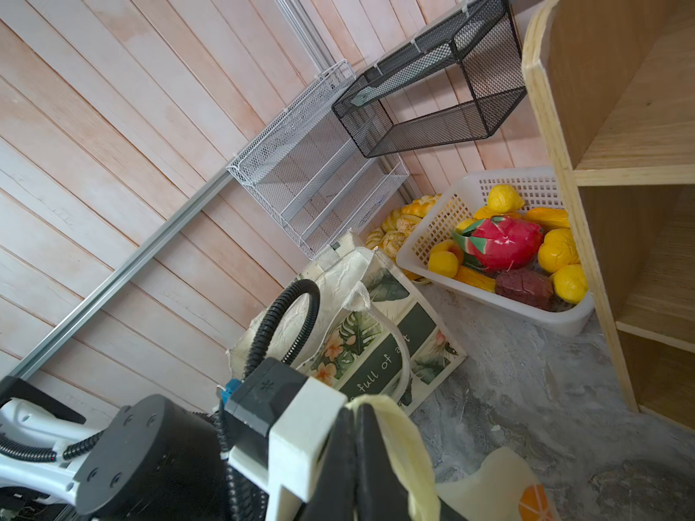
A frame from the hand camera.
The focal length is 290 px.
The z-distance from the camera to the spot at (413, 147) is 0.520 meters.
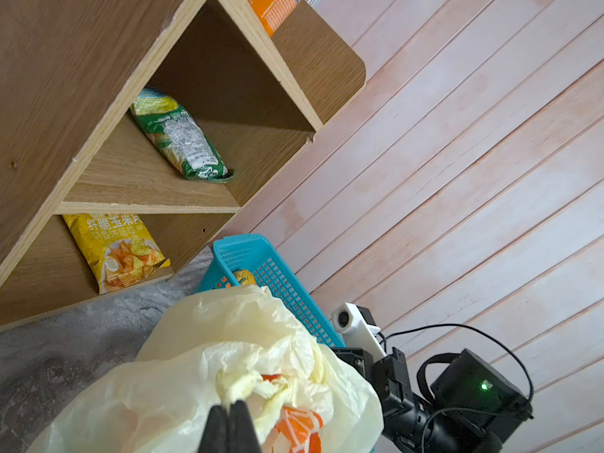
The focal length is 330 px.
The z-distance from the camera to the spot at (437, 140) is 0.705 meters.
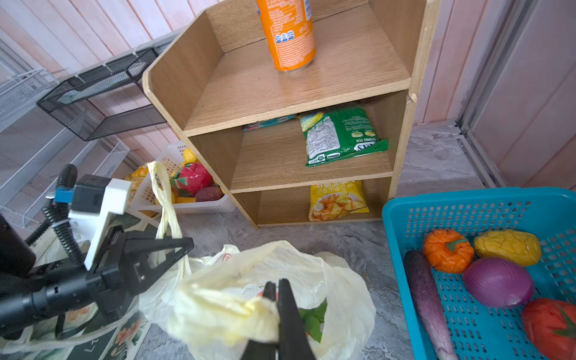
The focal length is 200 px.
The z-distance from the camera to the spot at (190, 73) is 0.339 meters.
